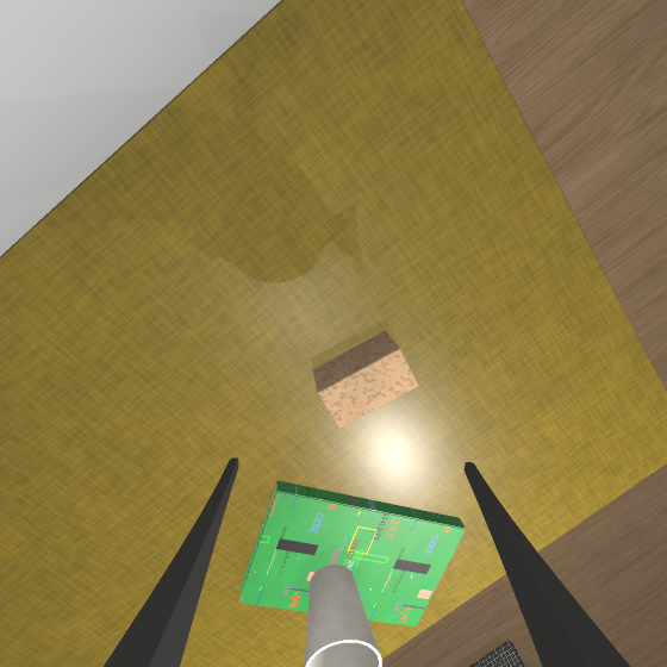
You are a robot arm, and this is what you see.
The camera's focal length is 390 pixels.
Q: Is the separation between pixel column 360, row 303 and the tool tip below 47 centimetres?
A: yes
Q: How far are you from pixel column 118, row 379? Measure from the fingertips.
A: 28.5 centimetres
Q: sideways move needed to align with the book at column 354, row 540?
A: 1.5 centimetres right
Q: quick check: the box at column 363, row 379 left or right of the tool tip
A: right
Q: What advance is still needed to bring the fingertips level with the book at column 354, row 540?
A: 19.1 centimetres
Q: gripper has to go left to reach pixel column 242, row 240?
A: yes
